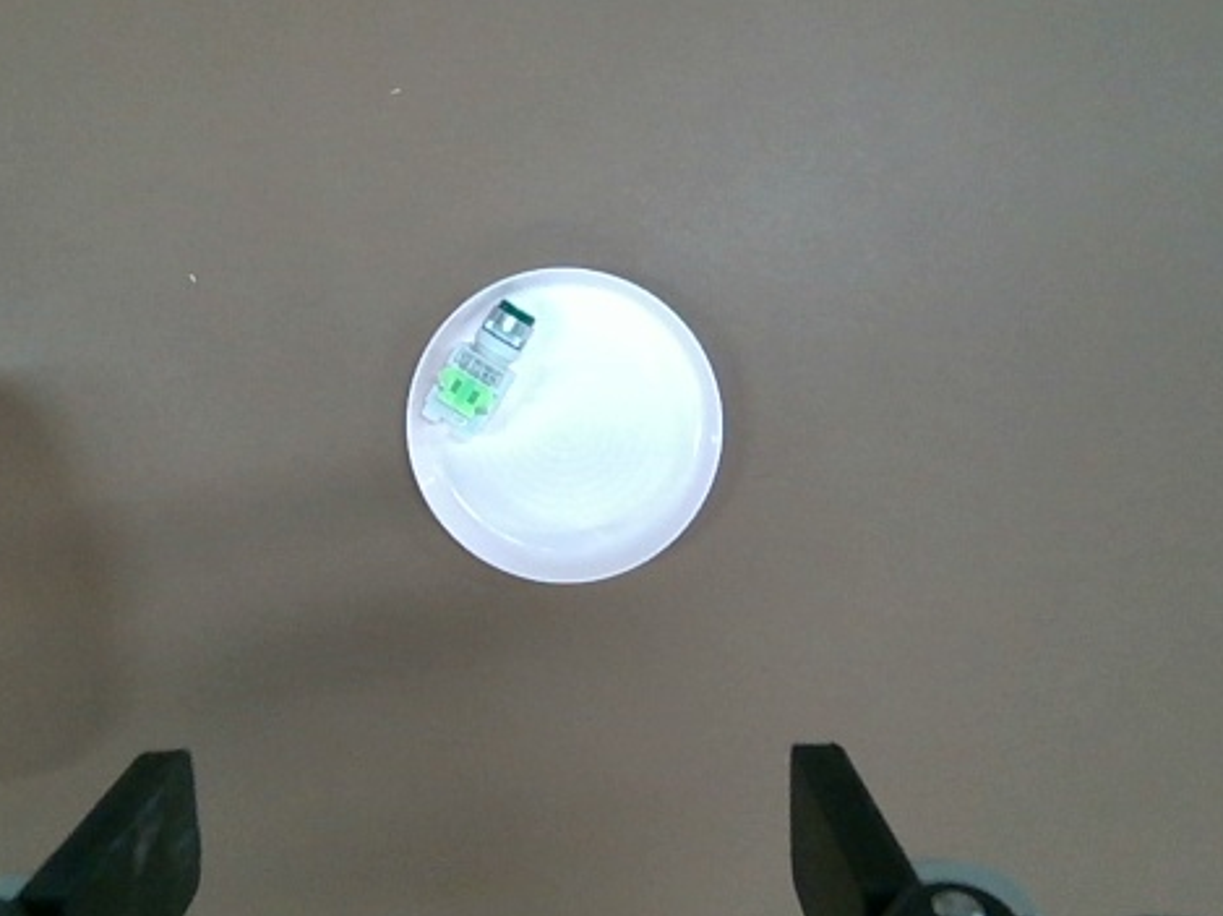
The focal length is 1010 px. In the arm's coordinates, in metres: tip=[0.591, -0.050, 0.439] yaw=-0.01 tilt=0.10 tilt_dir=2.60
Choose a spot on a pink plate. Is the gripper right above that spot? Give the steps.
Pink plate: pixel (595, 458)
Where the gripper would land: (603, 451)
Gap right in the picture ≈ -0.004 m
Gap up in the picture ≈ -0.004 m
Picture right, in the arm's axes = (cos(yaw), sin(yaw)) = (cos(-0.01), sin(-0.01)) = (1.000, -0.010)
Picture up, in the arm's axes = (-sin(yaw), cos(yaw)) = (0.010, 1.000)
Move = gap right · picture right + gap up · picture up = -0.004 · (1.000, -0.010) + (-0.004) · (0.010, 1.000) = (-0.004, -0.004) m
New position = tip + move = (0.591, -0.050) + (-0.004, -0.004) = (0.587, -0.054) m
Length of the move = √((-0.004)² + (-0.004)²) = 0.006 m
Lined up (within 0.02 m)? 0.006 < 0.02, so yes
